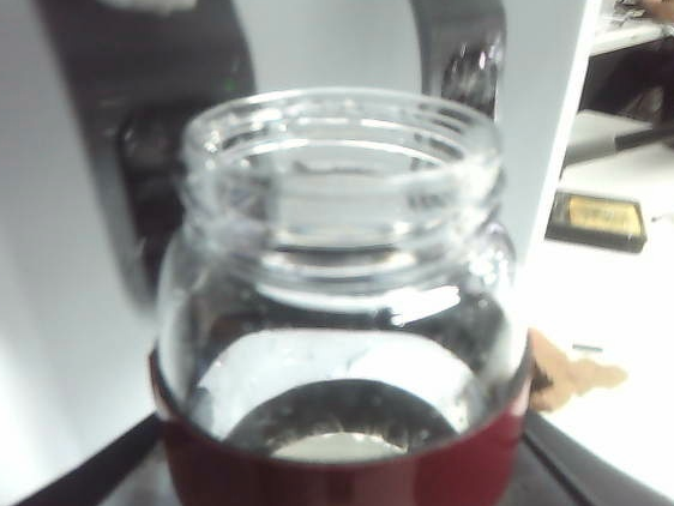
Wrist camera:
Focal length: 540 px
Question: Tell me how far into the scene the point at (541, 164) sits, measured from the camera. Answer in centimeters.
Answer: I'd estimate 23.0 centimeters.

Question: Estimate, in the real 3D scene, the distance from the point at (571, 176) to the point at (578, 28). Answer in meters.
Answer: I get 0.382 meters.

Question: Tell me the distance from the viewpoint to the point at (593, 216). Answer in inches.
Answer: Around 18.0 inches.

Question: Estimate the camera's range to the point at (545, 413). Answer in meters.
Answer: Roughly 0.296 meters from the viewpoint.

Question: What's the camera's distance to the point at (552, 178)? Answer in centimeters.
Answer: The depth is 23.5 centimeters.

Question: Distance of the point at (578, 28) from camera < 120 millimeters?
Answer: no

